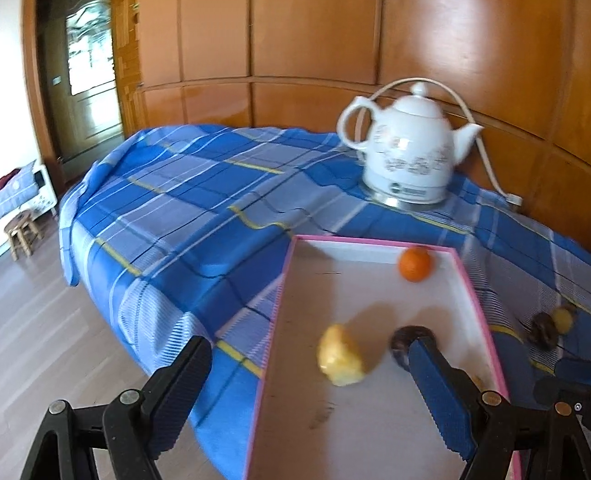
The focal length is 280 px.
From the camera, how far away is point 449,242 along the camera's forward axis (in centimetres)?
34.9

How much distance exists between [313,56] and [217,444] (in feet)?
2.46

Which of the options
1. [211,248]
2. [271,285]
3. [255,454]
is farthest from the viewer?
[211,248]

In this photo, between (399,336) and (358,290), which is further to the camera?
(358,290)

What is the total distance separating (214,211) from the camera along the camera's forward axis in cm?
42.6

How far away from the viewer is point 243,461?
0.16 meters

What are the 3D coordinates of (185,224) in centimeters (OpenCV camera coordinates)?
(-16.5, -2.5, 39.9)

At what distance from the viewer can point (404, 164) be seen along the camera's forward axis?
38.7 cm

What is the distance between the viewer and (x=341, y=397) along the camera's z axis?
193 mm

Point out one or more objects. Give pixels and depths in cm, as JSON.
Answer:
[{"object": "yellow chunk", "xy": [342, 361], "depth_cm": 19.2}, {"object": "tray", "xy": [280, 308], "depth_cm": 24.3}]

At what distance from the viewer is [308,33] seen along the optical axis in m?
0.56

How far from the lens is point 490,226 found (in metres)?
0.38

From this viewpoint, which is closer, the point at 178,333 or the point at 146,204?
the point at 178,333

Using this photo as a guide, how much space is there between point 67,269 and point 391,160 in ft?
2.18

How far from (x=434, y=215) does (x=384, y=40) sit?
1.310 feet

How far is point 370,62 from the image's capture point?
0.52 meters

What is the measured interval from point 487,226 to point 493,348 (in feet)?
0.81

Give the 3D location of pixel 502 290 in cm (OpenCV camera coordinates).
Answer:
(25.4, 5.8, 27.3)
